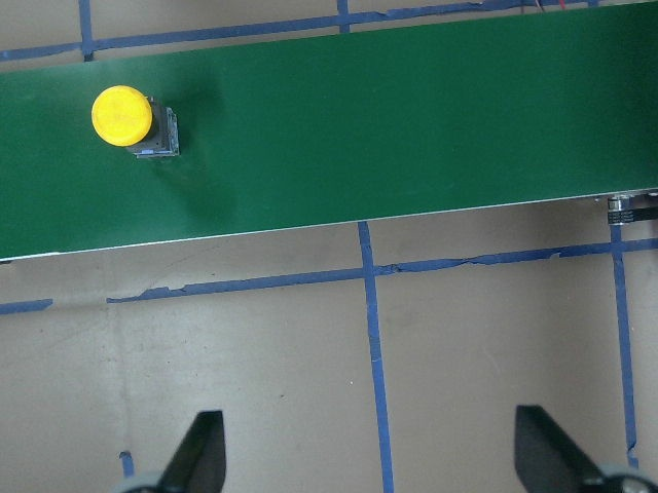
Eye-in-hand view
1. Please say if the green conveyor belt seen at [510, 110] is on the left or right of the tool.
right
2. How far away from the viewer does the yellow button sit? Use centimetres.
32.3
3. For the fingers to point straight at the yellow button, how much horizontal and vertical travel is needed? Use centimetres. Use signs: + is right and down.
[-15.4, -12.7]
4. Give me the depth of the green conveyor belt. Use centimetres.
38.0
